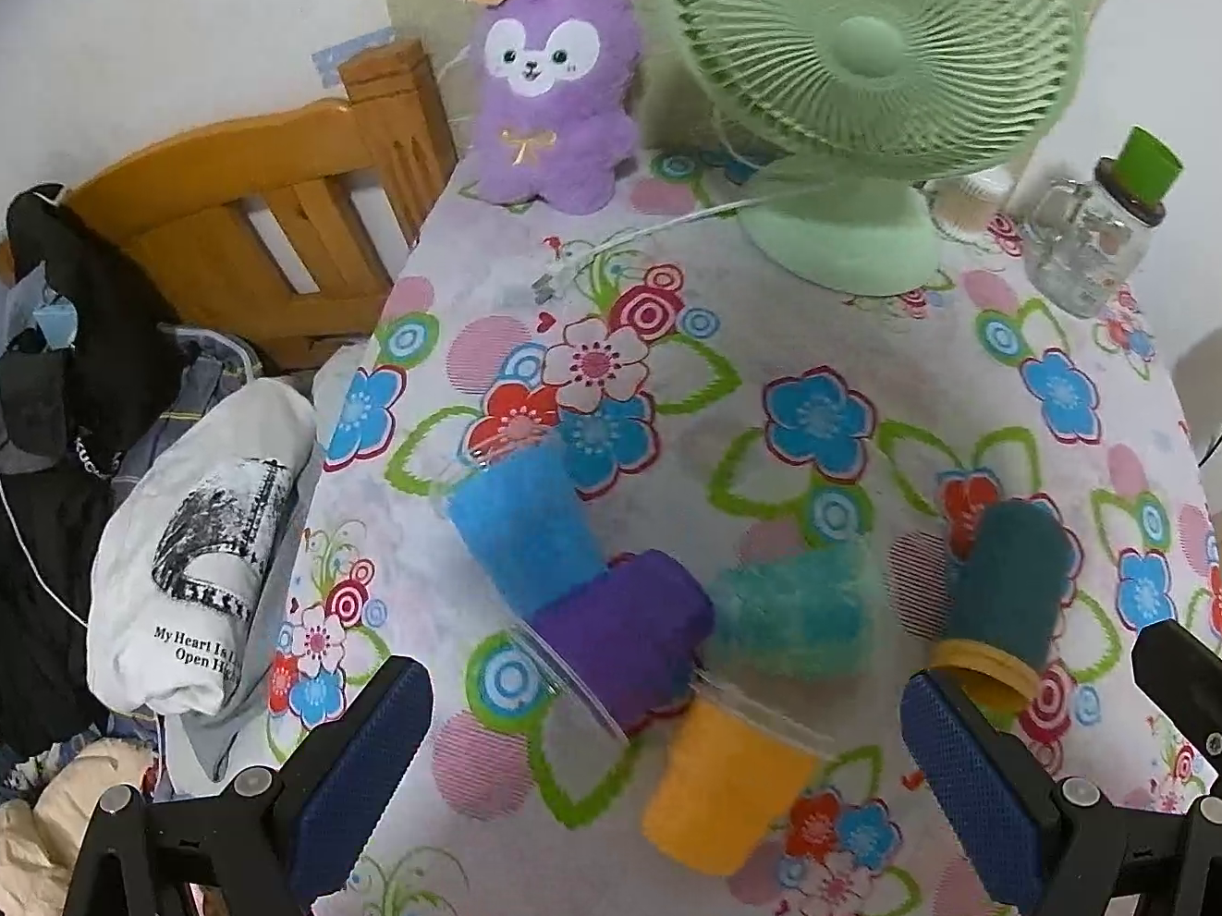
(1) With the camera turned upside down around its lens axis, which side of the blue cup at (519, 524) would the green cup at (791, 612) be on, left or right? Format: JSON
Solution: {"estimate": "left"}
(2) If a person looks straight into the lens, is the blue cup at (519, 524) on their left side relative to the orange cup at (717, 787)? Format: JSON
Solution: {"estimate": "no"}
